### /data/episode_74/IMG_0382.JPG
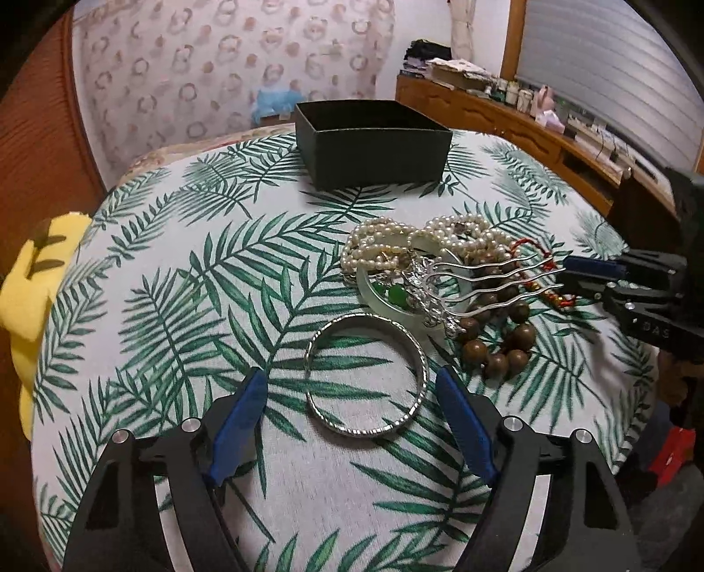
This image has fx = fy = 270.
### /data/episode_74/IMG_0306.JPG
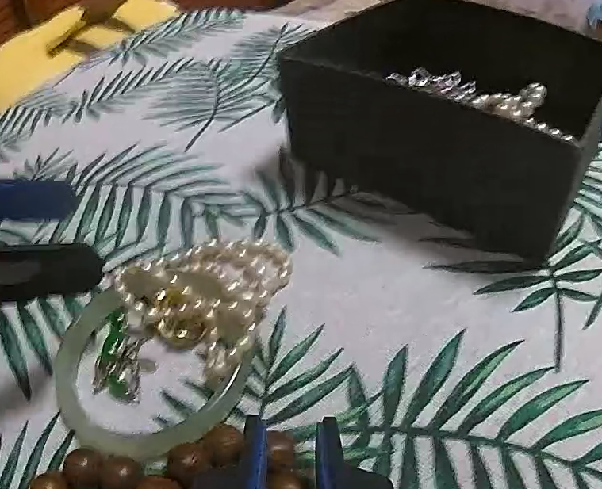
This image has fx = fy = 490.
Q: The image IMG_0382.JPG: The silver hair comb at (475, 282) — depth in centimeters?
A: Approx. 15.2 cm.
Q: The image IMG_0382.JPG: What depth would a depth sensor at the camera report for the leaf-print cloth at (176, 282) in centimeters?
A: Approx. 15.6 cm.
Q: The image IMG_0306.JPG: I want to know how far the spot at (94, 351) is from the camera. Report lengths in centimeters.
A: Approx. 16.6 cm.
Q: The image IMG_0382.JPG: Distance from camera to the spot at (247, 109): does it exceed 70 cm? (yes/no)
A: Yes.
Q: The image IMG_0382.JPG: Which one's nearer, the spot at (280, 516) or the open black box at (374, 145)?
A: The spot at (280, 516).
